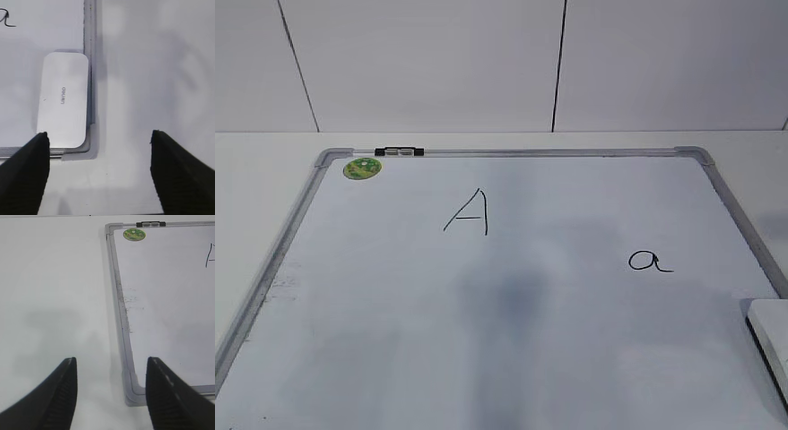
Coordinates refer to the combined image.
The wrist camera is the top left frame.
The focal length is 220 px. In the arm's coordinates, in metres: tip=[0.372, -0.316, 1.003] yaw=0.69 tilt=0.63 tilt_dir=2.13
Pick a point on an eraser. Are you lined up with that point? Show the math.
Eraser: pixel (64, 99)
Going straight down, the gripper lands at: (85, 143)
Error right in the image ≈ -0.028 m
Error up in the image ≈ 0.058 m
Image right, in the arm's axes = (cos(yaw), sin(yaw)) = (cos(0.69), sin(0.69)) = (0.771, 0.637)
Image up, in the arm's axes = (-sin(yaw), cos(yaw)) = (-0.637, 0.771)
Move = error right × image right + error up × image up = -0.028 × (0.771, 0.637) + 0.058 × (-0.637, 0.771) = (-0.059, 0.027) m
New position = tip + move = (0.372, -0.316) + (-0.059, 0.027) = (0.313, -0.289) m
Length of the move = √((-0.059)² + 0.027²) = 0.065 m
Lined up (within 0.02 m)? 0.065 ≥ 0.02, so no
